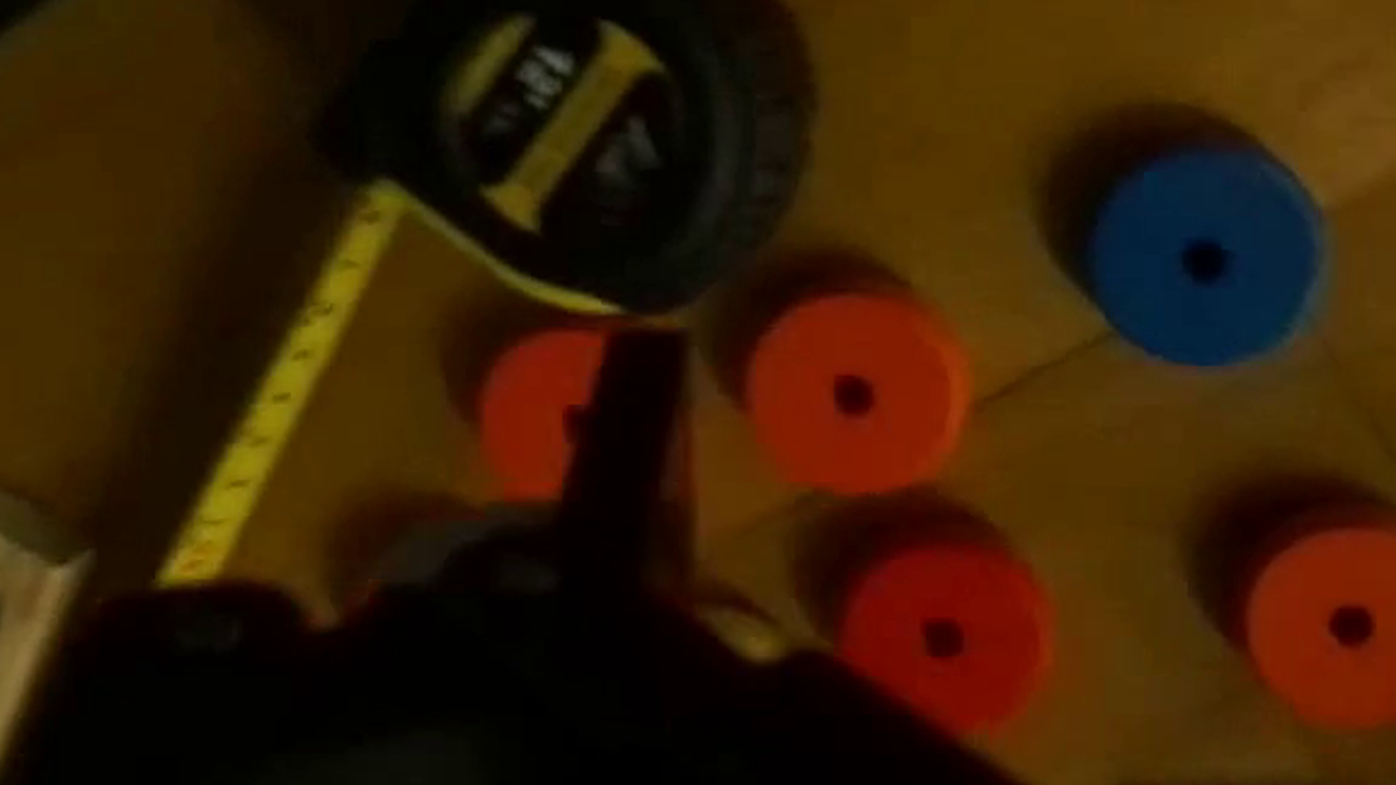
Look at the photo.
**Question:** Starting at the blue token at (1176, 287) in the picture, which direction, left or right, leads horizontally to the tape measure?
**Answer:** left

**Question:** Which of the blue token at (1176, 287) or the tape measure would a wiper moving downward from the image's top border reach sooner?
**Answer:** the tape measure

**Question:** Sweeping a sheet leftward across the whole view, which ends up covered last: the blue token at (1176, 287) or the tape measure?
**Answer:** the tape measure

